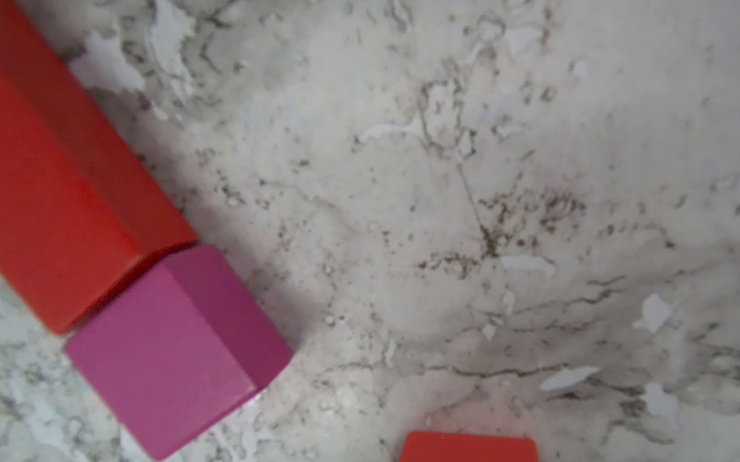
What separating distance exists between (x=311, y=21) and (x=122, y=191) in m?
0.05

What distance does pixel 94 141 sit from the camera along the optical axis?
9.2 centimetres

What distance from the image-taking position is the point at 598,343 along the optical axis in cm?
7.9

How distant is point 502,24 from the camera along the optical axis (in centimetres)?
7.6

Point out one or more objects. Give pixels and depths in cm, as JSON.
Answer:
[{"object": "magenta cube", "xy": [179, 349], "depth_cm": 8.6}]

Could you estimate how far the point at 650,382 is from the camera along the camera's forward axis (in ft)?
0.25

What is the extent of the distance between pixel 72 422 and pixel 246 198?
0.07m

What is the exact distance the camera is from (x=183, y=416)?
0.09 metres

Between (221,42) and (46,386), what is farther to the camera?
(46,386)

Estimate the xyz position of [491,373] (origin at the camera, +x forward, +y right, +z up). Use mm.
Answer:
(86, 27, -29)

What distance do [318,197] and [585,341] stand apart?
0.06 metres

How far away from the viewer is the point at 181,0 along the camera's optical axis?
3.64 inches

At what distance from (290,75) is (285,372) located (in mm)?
59

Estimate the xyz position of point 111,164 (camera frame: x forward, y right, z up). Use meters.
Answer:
(0.091, -0.047, 0.011)

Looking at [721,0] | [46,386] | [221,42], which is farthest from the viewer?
[46,386]

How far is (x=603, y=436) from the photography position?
3.18 inches

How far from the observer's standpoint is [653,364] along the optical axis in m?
0.08

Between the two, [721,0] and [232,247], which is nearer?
[721,0]
